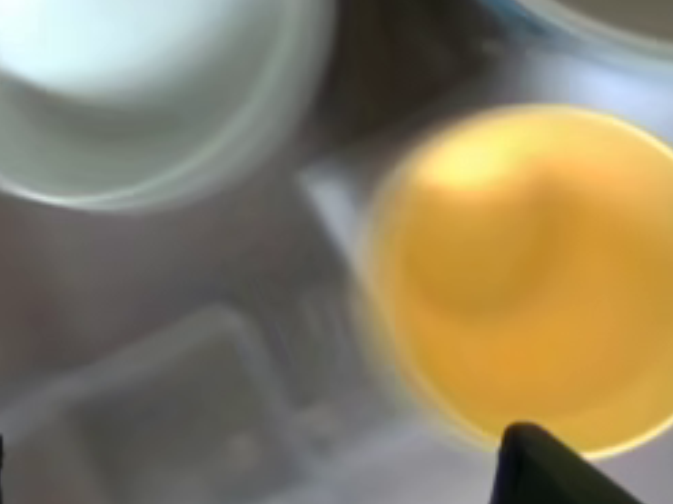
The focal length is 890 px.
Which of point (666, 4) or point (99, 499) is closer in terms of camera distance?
point (666, 4)

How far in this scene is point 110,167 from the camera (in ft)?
0.81

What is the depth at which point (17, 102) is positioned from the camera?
10.18 inches

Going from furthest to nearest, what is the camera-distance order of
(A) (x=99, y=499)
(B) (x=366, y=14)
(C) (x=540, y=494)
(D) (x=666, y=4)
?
(A) (x=99, y=499) → (B) (x=366, y=14) → (D) (x=666, y=4) → (C) (x=540, y=494)

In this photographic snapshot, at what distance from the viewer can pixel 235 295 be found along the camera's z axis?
30.2cm

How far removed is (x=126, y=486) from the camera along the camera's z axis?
1.025 feet

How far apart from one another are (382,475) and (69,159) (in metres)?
0.15

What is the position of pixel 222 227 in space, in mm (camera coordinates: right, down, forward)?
(-40, -9, 299)

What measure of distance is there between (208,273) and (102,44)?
3.34 inches

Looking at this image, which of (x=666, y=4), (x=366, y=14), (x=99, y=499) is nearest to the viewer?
(x=666, y=4)

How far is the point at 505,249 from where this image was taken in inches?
11.08

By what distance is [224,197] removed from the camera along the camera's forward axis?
0.975ft

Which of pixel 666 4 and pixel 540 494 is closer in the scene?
pixel 540 494

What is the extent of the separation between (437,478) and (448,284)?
0.240 feet

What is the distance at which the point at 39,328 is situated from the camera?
0.997ft

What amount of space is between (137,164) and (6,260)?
0.09 m

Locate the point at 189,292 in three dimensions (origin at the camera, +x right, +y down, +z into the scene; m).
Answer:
(-0.051, 0.014, 0.302)

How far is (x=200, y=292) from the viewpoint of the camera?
302 mm

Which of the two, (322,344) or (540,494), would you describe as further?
(322,344)

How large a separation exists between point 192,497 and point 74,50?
0.16 meters

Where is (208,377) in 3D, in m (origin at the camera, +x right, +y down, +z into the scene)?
(-0.045, 0.043, 0.306)

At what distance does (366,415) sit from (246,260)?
66 millimetres

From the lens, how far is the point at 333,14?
288 millimetres
